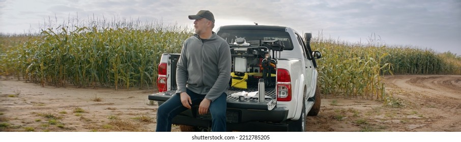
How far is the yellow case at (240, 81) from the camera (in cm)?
469.9
